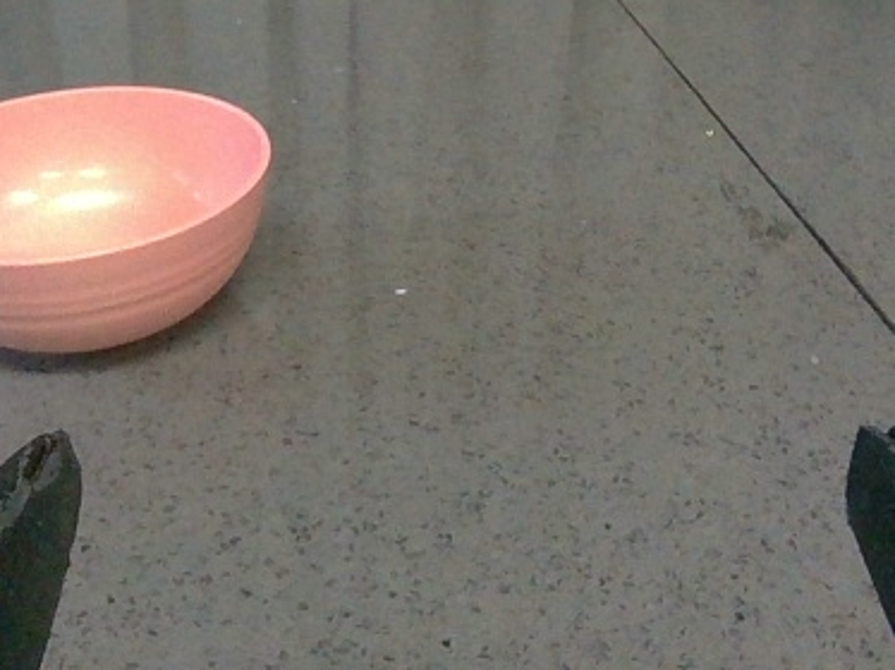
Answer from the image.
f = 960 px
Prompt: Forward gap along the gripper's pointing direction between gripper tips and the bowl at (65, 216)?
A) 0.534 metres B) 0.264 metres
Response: B) 0.264 metres

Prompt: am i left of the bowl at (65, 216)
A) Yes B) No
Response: B) No

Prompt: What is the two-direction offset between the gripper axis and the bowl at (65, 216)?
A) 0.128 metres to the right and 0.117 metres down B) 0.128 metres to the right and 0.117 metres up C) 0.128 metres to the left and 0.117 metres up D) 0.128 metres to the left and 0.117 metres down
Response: D) 0.128 metres to the left and 0.117 metres down

